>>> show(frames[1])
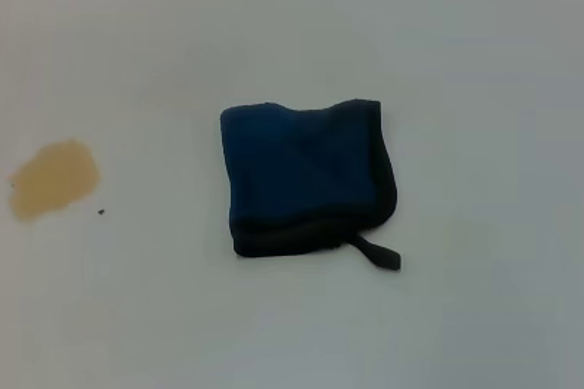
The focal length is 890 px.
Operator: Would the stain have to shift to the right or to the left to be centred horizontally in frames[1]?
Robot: right
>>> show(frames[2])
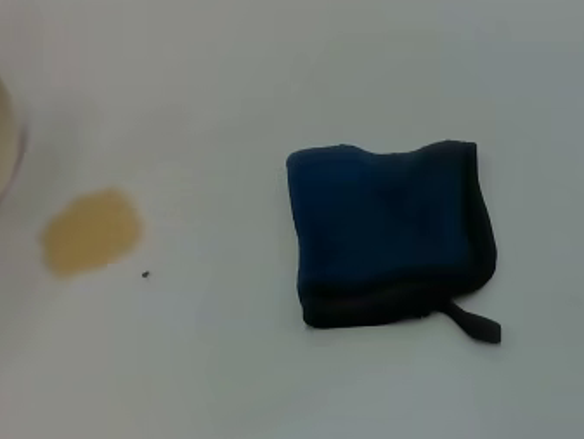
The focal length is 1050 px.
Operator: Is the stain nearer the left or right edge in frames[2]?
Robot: left
